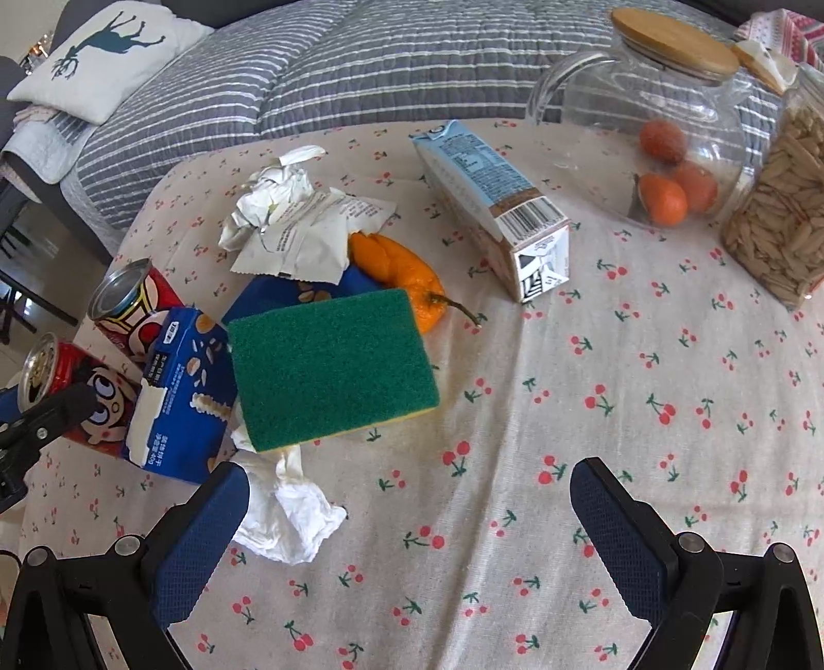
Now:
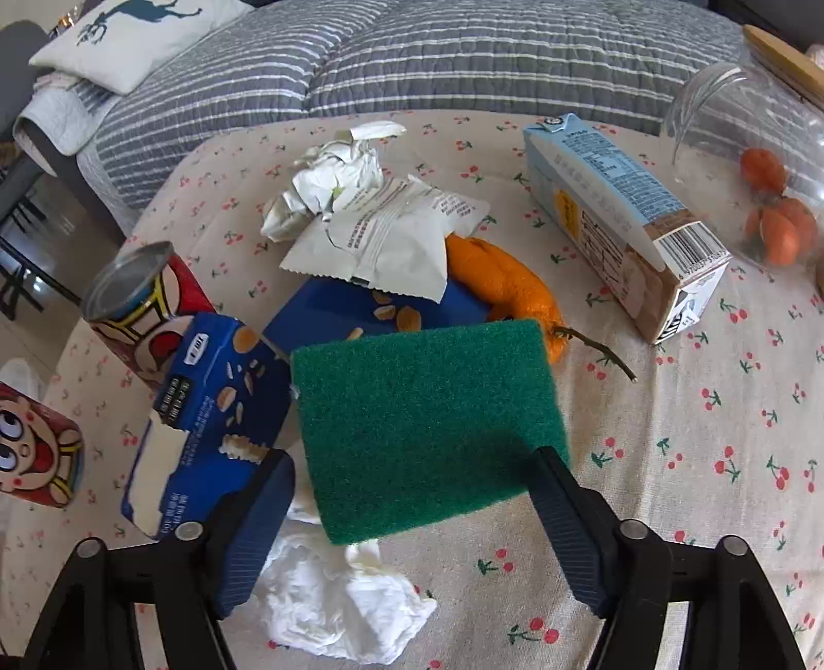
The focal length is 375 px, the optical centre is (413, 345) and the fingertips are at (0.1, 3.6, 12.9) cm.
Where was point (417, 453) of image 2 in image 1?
[310, 385]
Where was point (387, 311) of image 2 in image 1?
[307, 295]
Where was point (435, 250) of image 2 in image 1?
[337, 246]
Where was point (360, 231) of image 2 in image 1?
[285, 237]
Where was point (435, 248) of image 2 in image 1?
[337, 244]
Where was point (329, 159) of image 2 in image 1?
[266, 182]
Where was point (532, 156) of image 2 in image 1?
[421, 161]
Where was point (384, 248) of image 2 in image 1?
[301, 249]
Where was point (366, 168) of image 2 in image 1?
[296, 186]
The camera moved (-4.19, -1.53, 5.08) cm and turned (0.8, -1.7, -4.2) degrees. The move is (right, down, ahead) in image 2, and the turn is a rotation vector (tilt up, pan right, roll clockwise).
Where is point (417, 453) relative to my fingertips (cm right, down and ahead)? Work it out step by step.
Match in image 1: (310, 385)
Lens distortion: small
With the camera's turn undone = (310, 385) rotated by (-0.8, 1.7, 4.2) degrees = (319, 383)
Disparity in x = 319 - 417 = -98 px
Pixels from centre = 319 - 413 = -94 px
Depth = (focal length * move right - pixels from centre * move ahead) / disparity = (375 * (-4.19) - (-94) * 5.08) / (-98) = (-1571.25 - (-477.52)) / (-98) = -1093.73 / (-98) = 11.2 cm
Right of the camera = (x - centre x) * depth / focal length = (417 - 413) * 11.2 / 375 = 0.1 cm
Down from the camera = (y - centre y) * depth / focal length = (453 - 345) * 11.2 / 375 = 3.2 cm
Offset = (right, down, depth) - fingertips = (0.1, 3.2, 11.2) - (0.1, 3.6, 12.9) = (0.0, -0.4, -1.7) cm
Between the fingers? yes
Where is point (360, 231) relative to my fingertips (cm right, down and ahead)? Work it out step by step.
Match in image 1: (285, 237)
Lens distortion: too large to triangulate
Depth by eye: about 16.0 cm
Right of the camera: about -2.4 cm
Down from the camera: about -5.1 cm
Offset = (right, down, depth) - fingertips = (-2.4, -5.1, 16.0) - (0.1, 3.6, 12.9) = (-2.5, -8.7, 3.1) cm
Between the fingers? no
